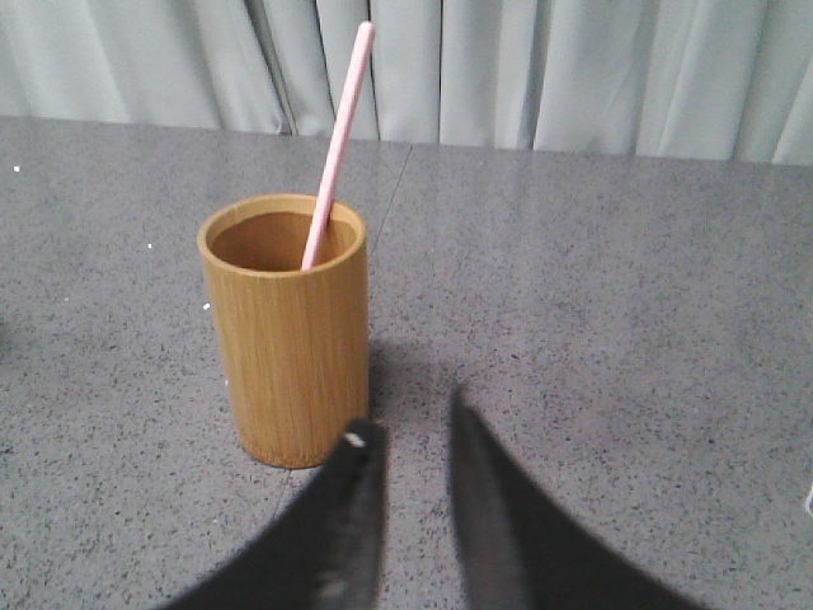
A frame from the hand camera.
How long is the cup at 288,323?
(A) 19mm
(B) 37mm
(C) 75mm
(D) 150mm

D

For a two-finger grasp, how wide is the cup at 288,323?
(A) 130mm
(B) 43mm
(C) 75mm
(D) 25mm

C

